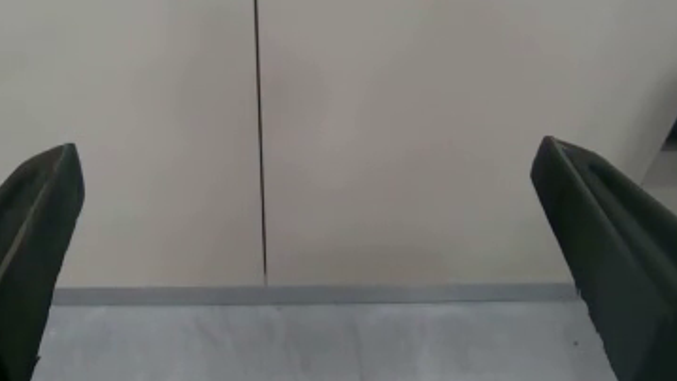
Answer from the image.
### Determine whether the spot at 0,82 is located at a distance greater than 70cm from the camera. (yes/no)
no

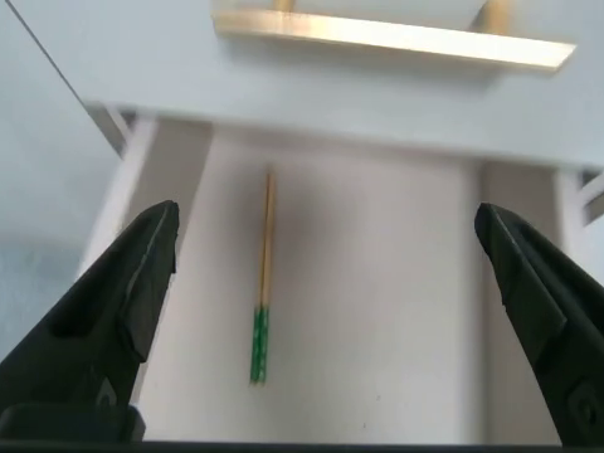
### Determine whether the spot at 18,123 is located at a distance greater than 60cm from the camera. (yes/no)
no

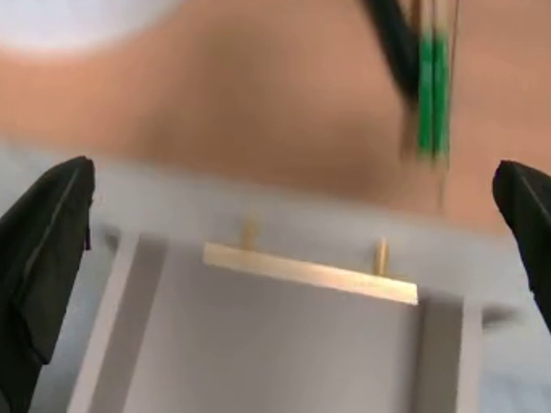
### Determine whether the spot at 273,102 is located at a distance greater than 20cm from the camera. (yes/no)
yes

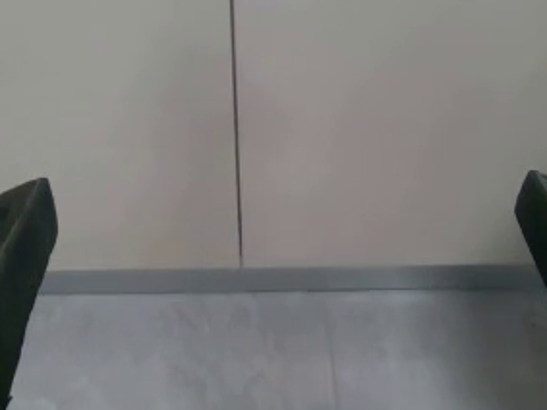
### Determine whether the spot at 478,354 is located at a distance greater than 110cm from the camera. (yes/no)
no

